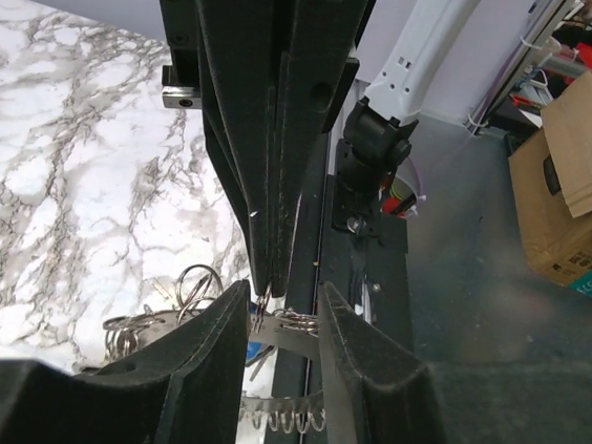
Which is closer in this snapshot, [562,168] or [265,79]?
[265,79]

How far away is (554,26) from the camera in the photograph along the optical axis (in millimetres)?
688

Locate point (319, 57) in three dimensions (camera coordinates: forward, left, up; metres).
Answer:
(0.127, -0.007, 0.050)

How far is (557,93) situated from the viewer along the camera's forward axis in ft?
3.677

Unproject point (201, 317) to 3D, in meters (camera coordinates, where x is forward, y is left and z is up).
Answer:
(0.104, 0.024, -0.024)

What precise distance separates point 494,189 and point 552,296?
0.215 metres

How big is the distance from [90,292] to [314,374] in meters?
0.251

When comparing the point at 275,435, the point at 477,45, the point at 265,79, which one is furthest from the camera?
the point at 477,45

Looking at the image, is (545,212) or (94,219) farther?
(545,212)

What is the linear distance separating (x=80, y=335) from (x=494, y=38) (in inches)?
30.94

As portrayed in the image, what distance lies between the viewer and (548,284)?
0.605 m

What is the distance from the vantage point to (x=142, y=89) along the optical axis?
660 mm

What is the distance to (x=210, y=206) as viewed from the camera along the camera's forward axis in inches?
21.36

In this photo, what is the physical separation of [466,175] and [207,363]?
0.735m

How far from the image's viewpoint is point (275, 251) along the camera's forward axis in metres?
0.156

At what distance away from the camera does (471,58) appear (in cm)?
76.0

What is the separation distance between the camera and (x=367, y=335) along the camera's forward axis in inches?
3.62

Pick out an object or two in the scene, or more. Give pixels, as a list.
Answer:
- keyring [281, 322]
